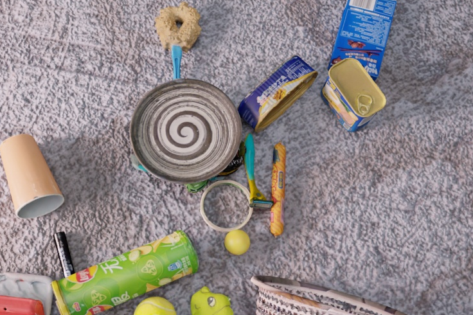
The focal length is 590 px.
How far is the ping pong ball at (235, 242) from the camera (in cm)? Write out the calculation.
Edge pixels: (224, 242), (250, 242)
Physical size across the line of sight ≈ 4.1 cm
Apparent size = 250 − 224 = 26 px
Depth = focal length × physical size / apparent size = 590 × 4.1 / 26 = 93.0 cm
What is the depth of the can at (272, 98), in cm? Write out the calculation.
Edge pixels: (245, 122), (309, 65)
Physical size across the line of sight ≈ 14.2 cm
Apparent size = √((309 − 245)² + (122 − 65)²) = 86 px
Depth = focal length × physical size / apparent size = 590 × 14.2 / 86 = 97.4 cm
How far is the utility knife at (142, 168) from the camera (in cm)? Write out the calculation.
Edge pixels: (129, 157), (216, 176)
Physical size across the line of sight ≈ 14.8 cm
Apparent size = √((216 − 129)² + (176 − 157)²) = 89 px
Depth = focal length × physical size / apparent size = 590 × 14.8 / 89 = 98.1 cm
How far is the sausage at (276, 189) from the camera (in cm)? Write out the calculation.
Edge pixels: (279, 142), (276, 236)
Physical size across the line of sight ≈ 15.4 cm
Apparent size = √((279 − 276)² + (236 − 142)²) = 94 px
Depth = focal length × physical size / apparent size = 590 × 15.4 / 94 = 96.7 cm
